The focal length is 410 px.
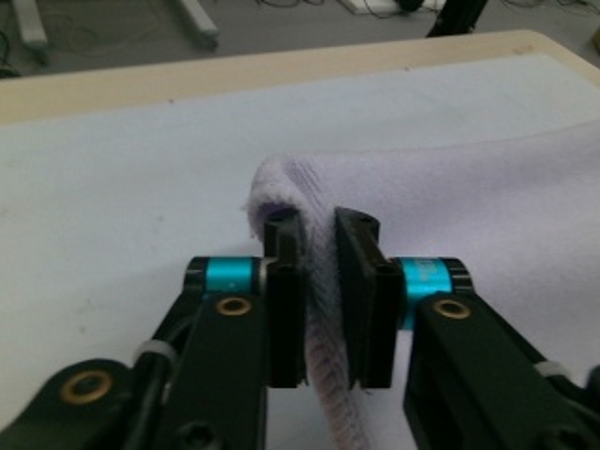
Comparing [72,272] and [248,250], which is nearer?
[72,272]

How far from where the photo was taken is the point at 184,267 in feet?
0.608

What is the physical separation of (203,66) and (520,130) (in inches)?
9.76

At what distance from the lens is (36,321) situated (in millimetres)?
153

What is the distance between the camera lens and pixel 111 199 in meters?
0.197

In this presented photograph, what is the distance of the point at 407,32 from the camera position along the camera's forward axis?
1.939 meters

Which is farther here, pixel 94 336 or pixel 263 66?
pixel 263 66

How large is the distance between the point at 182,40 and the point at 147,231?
4.988 ft

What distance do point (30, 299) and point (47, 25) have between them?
5.293 feet

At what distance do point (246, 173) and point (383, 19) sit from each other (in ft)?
6.701

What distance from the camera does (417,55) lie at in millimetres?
385

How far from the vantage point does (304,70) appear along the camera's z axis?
322mm

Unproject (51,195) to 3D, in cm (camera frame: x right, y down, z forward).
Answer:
(-12.1, -1.4, 19.1)

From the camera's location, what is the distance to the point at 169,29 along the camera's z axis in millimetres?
1521

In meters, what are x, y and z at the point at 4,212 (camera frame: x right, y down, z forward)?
(-0.137, -0.006, 0.180)

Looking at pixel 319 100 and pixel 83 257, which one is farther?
pixel 319 100

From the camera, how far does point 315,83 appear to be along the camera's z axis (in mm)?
303
